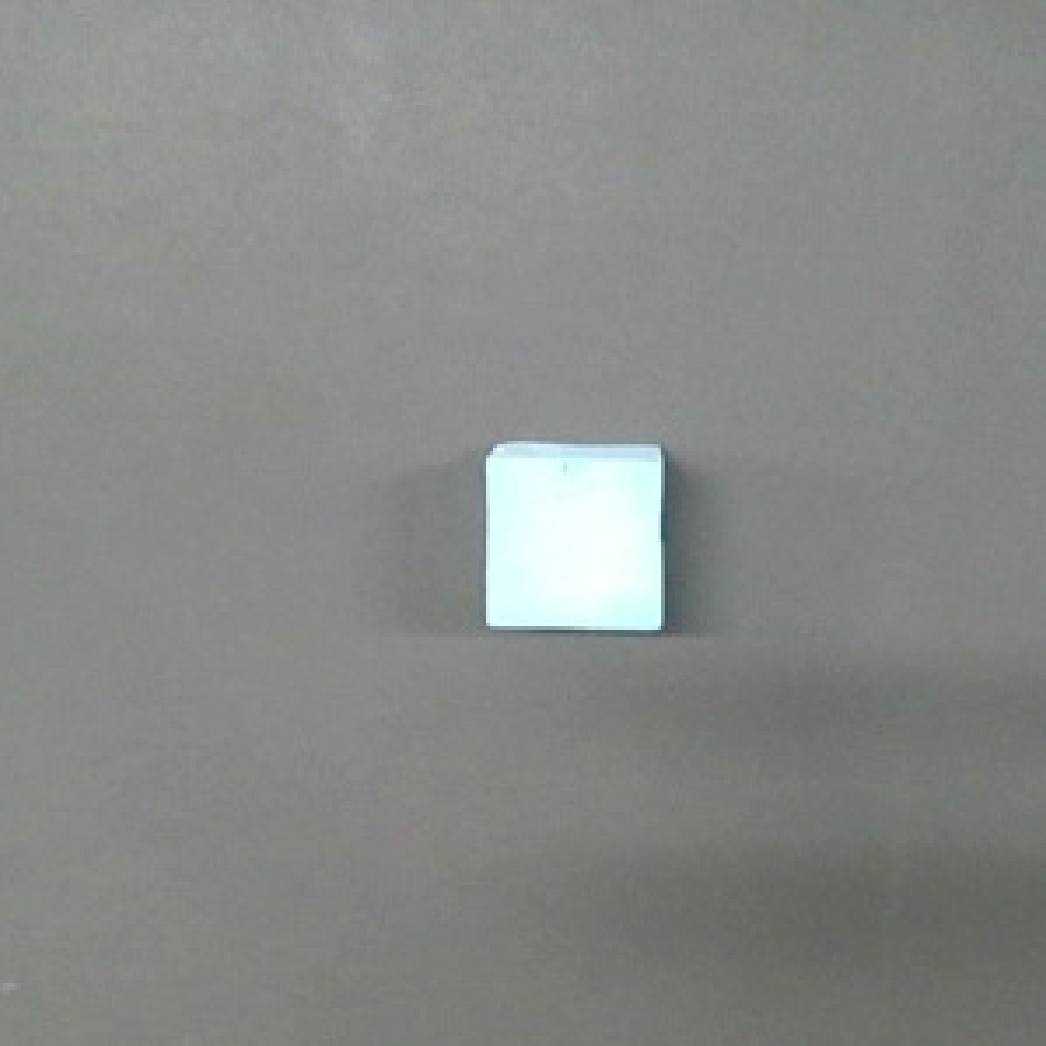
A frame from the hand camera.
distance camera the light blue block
477 mm.
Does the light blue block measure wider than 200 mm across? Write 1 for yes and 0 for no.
0
